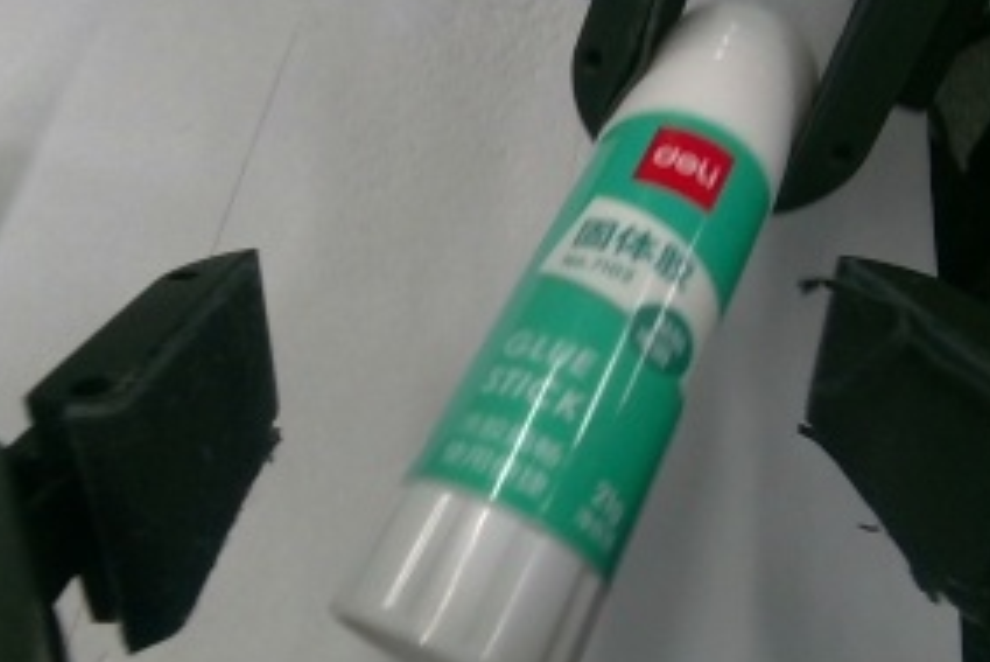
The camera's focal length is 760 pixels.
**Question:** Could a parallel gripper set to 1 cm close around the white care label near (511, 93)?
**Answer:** not in this picture

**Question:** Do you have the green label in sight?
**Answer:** yes

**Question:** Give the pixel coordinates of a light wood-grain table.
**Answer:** not found

